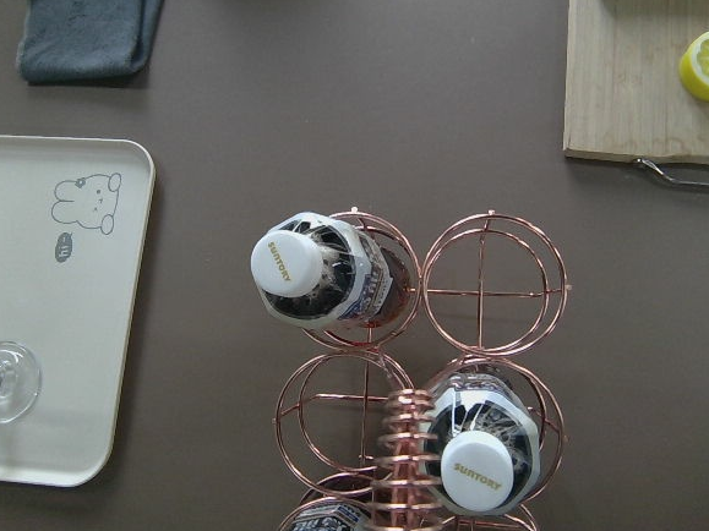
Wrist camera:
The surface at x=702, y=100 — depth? 50 centimetres
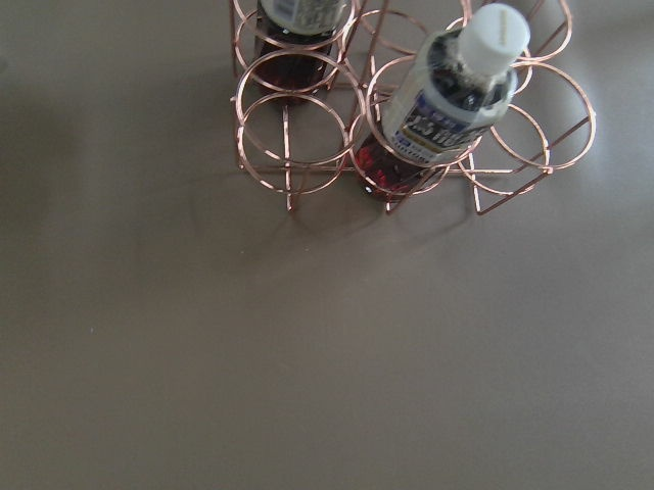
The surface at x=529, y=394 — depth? 44 centimetres
